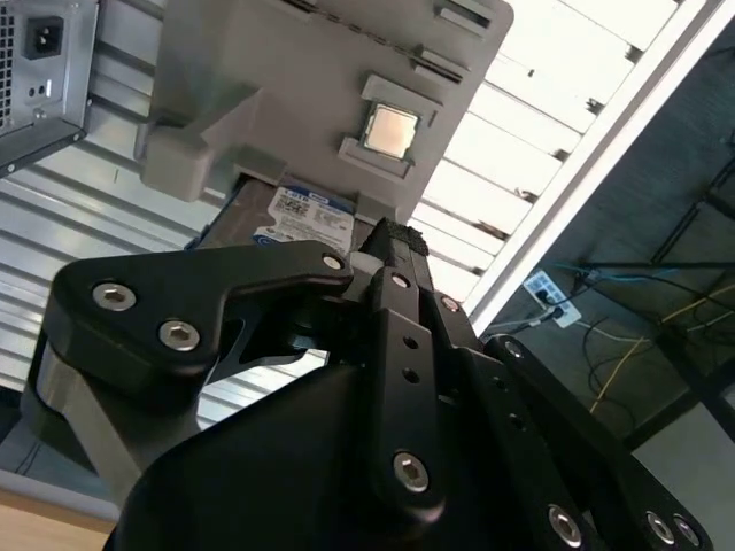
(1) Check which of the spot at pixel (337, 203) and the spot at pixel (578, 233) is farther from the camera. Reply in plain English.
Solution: The spot at pixel (578, 233) sits farther back.
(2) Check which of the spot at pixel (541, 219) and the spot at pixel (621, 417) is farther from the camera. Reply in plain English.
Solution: The spot at pixel (621, 417) sits farther back.
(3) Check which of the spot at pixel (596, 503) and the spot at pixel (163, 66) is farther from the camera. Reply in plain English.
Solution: The spot at pixel (163, 66) sits farther back.
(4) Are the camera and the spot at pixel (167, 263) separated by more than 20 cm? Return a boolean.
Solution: False
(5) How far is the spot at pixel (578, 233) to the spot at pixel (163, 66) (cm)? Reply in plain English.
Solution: It's about 122.8 cm.
